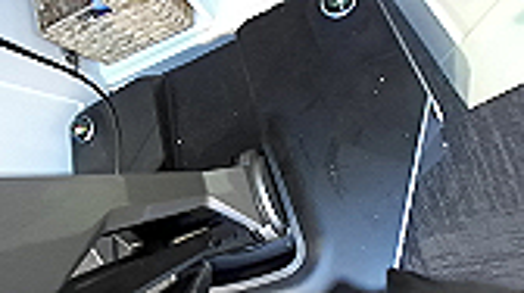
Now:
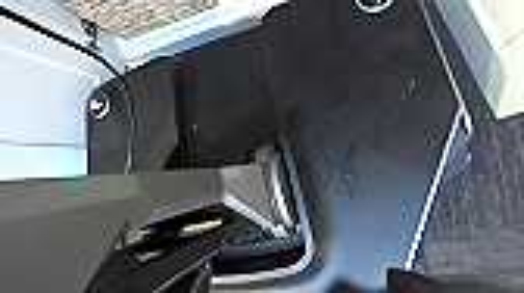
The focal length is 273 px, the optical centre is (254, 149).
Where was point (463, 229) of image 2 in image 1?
[453, 219]
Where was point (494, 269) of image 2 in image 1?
[488, 256]
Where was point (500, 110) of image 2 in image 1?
[471, 100]
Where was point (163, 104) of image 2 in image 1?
[147, 122]
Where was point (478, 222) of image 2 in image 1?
[467, 211]
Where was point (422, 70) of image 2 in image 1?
[389, 66]
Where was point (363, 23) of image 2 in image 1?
[329, 28]
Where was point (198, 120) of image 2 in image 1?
[182, 135]
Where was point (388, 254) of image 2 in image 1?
[377, 245]
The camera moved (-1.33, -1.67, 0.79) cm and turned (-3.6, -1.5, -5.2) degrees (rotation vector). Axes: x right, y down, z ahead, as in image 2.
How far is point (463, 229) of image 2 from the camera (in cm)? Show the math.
Match in image 1: (453, 219)
Lens distortion: small
Corrected for the turn = (453, 219) rotated by (3.6, 1.5, 5.2) degrees = (454, 220)
Parallax in x = 454 − 463 = -9 px, too small to triangulate
Depth by eye ≈ 59.3 cm
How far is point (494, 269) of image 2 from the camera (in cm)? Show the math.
Match in image 1: (488, 256)
Lens distortion: small
Corrected for the turn = (488, 256) rotated by (3.6, 1.5, 5.2) degrees = (485, 260)
Parallax in x = 485 − 494 = -9 px, too small to triangulate
Depth by eye ≈ 57.3 cm
